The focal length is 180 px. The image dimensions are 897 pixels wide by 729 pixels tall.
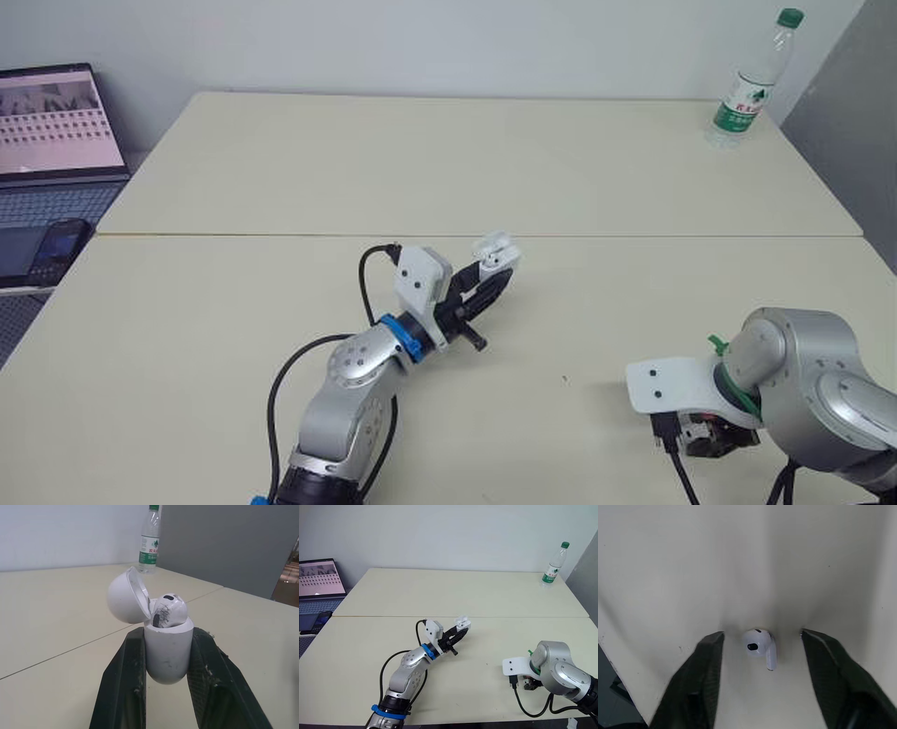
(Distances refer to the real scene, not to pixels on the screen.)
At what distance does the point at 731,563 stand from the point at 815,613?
50mm

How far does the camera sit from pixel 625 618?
112 mm

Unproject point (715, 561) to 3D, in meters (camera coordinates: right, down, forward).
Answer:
(-0.016, -0.028, 0.088)

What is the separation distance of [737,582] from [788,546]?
0.03 metres

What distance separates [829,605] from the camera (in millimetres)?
91

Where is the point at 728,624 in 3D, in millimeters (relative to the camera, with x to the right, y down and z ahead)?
(-11, 3, 102)

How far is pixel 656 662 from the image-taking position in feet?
0.41

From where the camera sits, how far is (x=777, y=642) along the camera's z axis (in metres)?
0.10

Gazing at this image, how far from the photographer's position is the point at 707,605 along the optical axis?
0.10 metres

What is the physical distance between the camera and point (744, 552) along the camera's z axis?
0.08m

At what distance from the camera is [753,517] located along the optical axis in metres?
0.08

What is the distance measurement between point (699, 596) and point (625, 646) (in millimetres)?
69

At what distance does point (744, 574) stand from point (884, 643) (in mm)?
83

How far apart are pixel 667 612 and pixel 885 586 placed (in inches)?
4.49

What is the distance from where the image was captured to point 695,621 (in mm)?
105

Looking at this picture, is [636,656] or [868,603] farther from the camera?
[636,656]

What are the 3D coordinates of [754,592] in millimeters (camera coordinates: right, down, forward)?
(3, -13, 93)

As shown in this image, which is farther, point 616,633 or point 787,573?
point 616,633

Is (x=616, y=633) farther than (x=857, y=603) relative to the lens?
Yes

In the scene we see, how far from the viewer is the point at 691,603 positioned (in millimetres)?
100
